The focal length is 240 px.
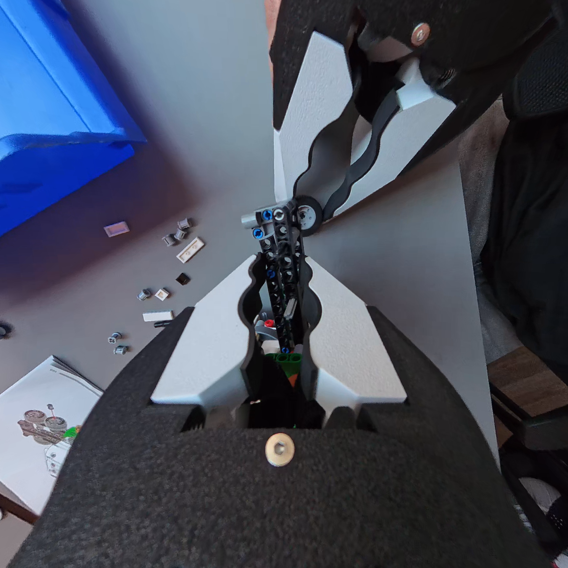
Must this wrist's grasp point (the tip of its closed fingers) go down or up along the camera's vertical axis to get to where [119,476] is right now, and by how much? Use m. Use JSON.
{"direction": "down", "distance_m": 0.052}

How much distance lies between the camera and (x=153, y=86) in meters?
0.155

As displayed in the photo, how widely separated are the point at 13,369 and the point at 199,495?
301 millimetres

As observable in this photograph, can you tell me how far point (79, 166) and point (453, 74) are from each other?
0.185 meters

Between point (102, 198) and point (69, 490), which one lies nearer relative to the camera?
point (69, 490)

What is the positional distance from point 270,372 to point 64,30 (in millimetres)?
189

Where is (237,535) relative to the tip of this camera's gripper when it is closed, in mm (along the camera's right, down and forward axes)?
(-8, 56, -113)

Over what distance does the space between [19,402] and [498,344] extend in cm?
68.4

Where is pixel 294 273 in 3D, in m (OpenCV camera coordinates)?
(0.006, -0.006, 0.129)

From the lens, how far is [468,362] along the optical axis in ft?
0.872

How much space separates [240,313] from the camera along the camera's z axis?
0.091 metres

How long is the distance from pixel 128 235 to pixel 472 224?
430mm

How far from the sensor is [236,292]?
0.103 metres

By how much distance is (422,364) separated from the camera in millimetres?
73

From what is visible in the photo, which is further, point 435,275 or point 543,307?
point 543,307

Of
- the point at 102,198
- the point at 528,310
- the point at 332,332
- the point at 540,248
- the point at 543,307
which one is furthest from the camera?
the point at 528,310

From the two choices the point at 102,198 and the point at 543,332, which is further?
the point at 543,332

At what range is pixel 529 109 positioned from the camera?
224 mm

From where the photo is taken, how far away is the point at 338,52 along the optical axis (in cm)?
9.3

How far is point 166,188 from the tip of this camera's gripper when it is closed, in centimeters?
10.8

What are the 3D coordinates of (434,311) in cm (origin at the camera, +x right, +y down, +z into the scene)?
(14.9, 2.7, 23.7)

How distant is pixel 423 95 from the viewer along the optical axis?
0.347 feet

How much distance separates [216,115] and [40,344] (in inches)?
9.83

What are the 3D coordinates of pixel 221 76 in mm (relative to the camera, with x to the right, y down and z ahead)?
(-41, -136, 156)

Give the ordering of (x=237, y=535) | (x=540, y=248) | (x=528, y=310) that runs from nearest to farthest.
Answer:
1. (x=237, y=535)
2. (x=540, y=248)
3. (x=528, y=310)

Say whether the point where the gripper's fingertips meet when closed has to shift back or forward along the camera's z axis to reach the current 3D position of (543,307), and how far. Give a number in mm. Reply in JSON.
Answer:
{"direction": "forward", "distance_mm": 157}

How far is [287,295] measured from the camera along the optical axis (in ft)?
0.439
